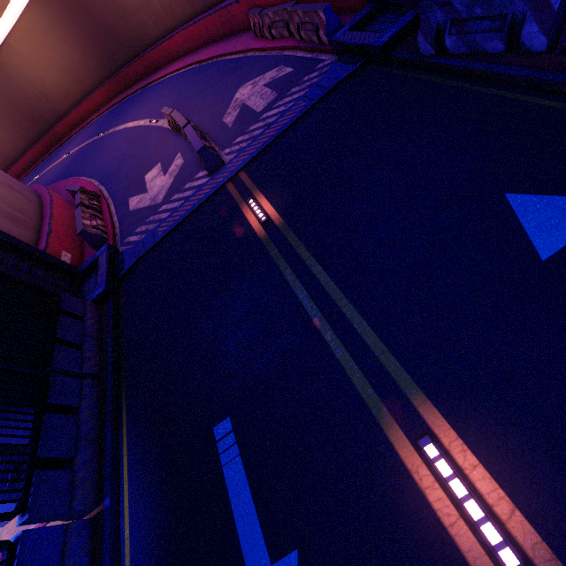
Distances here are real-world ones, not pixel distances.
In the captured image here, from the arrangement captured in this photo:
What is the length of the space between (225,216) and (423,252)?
5.10 metres

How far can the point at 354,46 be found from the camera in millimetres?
7723

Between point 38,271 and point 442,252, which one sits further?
point 38,271

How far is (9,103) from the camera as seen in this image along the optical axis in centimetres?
3027

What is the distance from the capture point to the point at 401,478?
3.17 meters

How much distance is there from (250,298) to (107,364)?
4.04 metres

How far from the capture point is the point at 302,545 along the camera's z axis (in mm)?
3334

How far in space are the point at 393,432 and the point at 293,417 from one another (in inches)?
54.7

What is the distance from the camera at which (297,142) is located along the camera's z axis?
755 cm

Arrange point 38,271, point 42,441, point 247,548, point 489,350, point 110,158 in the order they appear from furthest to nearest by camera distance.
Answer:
point 110,158, point 38,271, point 42,441, point 247,548, point 489,350

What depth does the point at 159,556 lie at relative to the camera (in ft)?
13.5

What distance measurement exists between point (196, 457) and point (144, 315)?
4.01m

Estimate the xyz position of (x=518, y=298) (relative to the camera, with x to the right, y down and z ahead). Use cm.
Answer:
(285, 19, 343)

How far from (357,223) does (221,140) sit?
7.33m

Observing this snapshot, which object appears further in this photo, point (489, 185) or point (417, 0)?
point (417, 0)

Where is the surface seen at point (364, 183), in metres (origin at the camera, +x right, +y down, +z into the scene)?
(1.62, -1.97, 5.61)

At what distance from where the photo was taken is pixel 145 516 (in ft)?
14.9

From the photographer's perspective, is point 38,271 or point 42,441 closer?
point 42,441

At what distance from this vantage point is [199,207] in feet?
28.1

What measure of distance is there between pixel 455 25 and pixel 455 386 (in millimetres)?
6696

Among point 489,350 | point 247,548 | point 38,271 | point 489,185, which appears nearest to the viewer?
point 489,350

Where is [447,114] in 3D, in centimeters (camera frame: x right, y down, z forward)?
(313, -321, 539)

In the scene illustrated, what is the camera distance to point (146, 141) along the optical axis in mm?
15047
